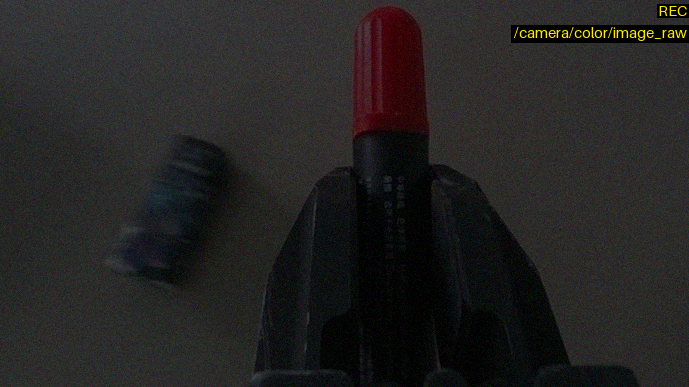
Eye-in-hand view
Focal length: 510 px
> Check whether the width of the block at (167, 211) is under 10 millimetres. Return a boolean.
false
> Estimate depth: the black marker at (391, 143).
The picture puts the black marker at (391, 143) at a depth of 110 millimetres.
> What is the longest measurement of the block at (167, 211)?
At its longest, the block at (167, 211) measures roughly 42 millimetres.
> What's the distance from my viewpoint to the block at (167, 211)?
From the viewpoint of this photo, the block at (167, 211) is 139 millimetres away.
